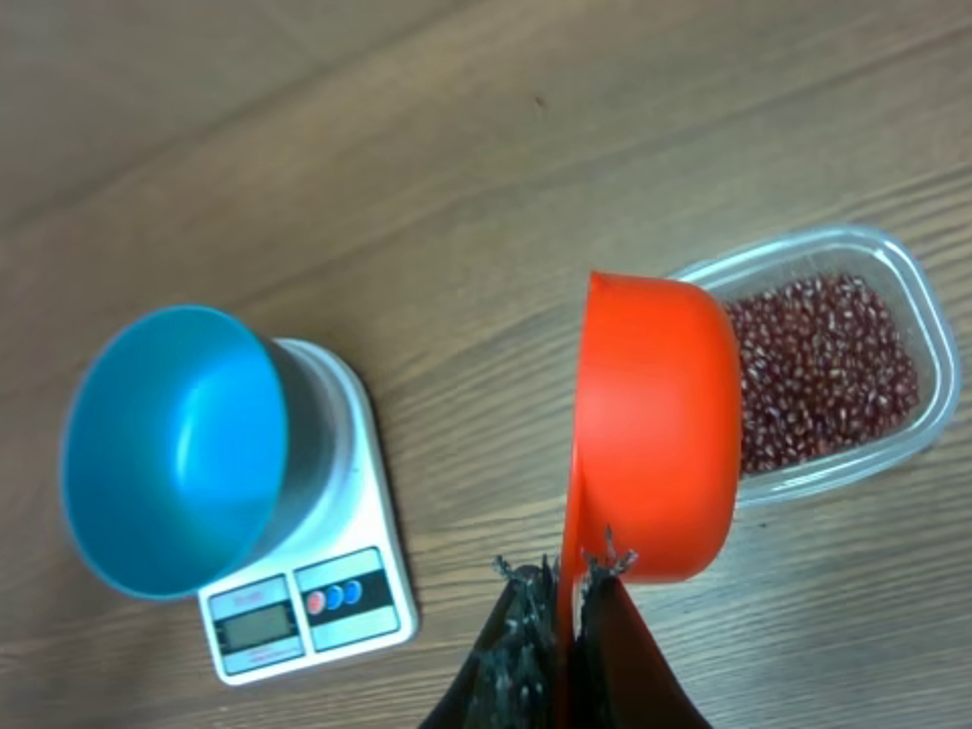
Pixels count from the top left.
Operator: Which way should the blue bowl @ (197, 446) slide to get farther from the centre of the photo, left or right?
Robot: left
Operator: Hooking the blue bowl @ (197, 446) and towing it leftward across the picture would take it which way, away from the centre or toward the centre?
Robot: away from the centre
